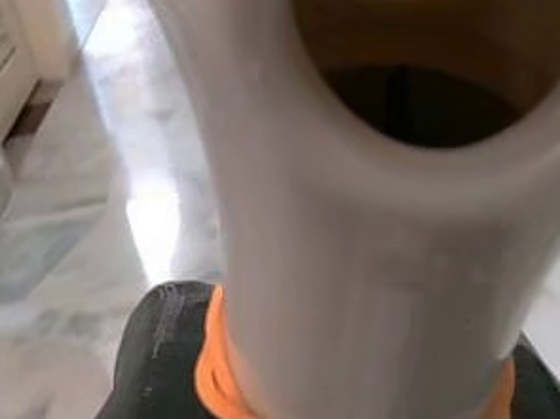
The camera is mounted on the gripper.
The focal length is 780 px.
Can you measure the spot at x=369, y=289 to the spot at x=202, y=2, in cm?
Around 2.5 cm.
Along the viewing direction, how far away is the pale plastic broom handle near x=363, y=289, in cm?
6.3 cm.
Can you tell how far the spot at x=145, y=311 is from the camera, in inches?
Roughly 4.1 in.
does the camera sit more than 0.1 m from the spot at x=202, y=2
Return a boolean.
false
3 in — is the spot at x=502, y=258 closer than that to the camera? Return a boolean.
true
